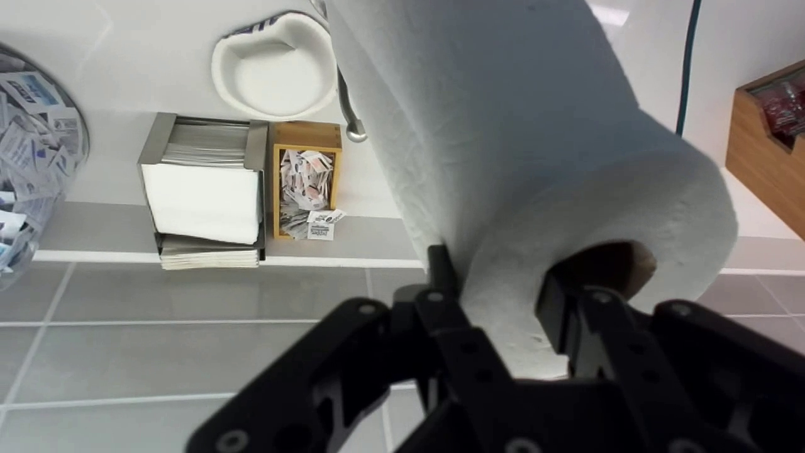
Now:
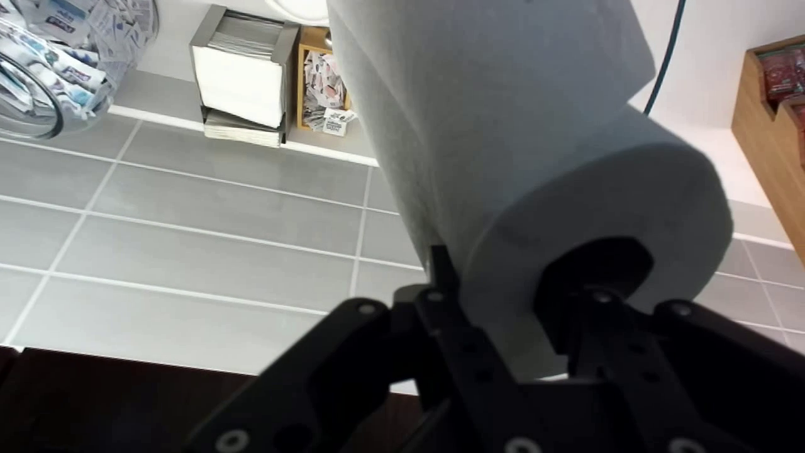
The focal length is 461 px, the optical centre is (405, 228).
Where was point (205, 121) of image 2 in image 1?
[161, 250]
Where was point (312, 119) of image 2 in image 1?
[293, 226]
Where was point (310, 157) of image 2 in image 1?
[295, 271]
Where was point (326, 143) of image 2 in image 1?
[312, 251]
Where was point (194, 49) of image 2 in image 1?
[143, 168]
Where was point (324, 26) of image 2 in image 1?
[298, 119]
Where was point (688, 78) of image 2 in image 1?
hidden
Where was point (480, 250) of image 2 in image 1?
moved
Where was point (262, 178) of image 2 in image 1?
[242, 308]
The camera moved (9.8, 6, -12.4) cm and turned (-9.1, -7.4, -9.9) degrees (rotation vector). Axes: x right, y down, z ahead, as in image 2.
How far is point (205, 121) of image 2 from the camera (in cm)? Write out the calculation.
Same point in image 1: (161, 250)
Lens distortion: small
Without the rotation = (161, 250) rotated by (9.1, 7.4, 9.9) degrees = (236, 142)
Parallax in x = 236 - 205 = 31 px
Pixels from centre = 236 - 405 = -169 px
Depth = (focal length * move right - pixels from centre * move ahead) / parallax = (461 * 9.8 - (-169) * (-12.4)) / 31 = (4517.8 - 2095.6) / 31 = 2422.2 / 31 = 78.1 cm
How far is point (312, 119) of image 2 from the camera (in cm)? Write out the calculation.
Same point in image 1: (293, 226)
Lens distortion: small
Without the rotation = (293, 226) rotated by (9.1, 7.4, 9.9) degrees = (361, 139)
Parallax in x = 361 - 312 = 49 px
Pixels from centre = 361 - 405 = -44 px
Depth = (focal length * move right - pixels from centre * move ahead) / parallax = (461 * 9.8 - (-44) * (-12.4)) / 49 = (4517.8 - 545.6) / 49 = 3972.2 / 49 = 81.1 cm
